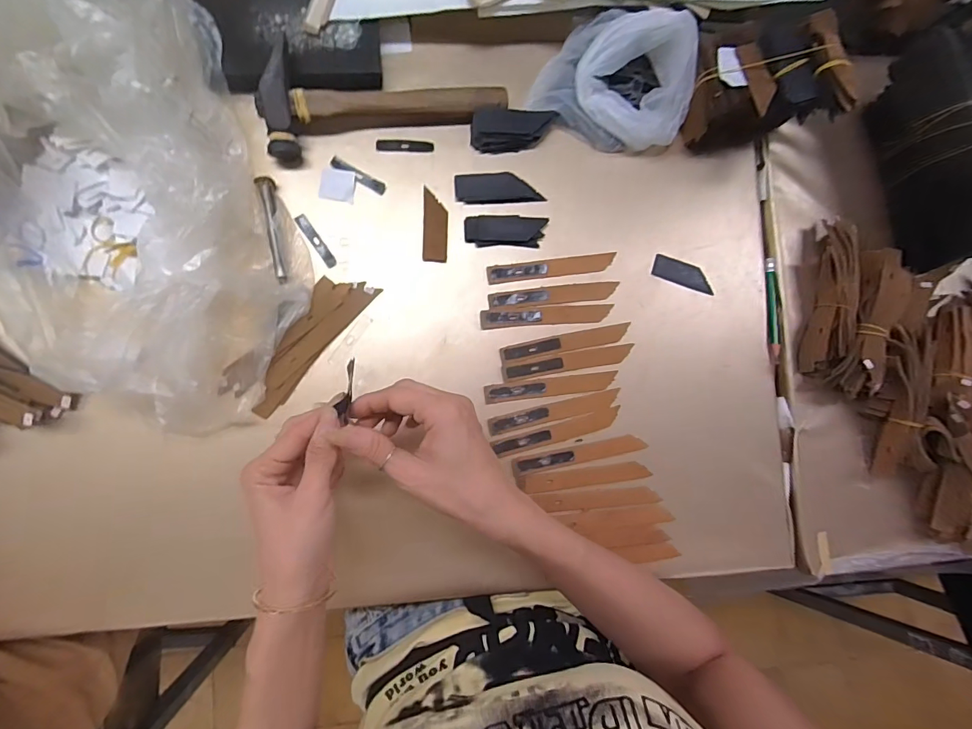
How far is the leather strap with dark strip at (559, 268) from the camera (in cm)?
42.1
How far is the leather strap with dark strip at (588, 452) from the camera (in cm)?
40.9
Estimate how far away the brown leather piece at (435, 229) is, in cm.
41.1
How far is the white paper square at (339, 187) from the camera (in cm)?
39.9
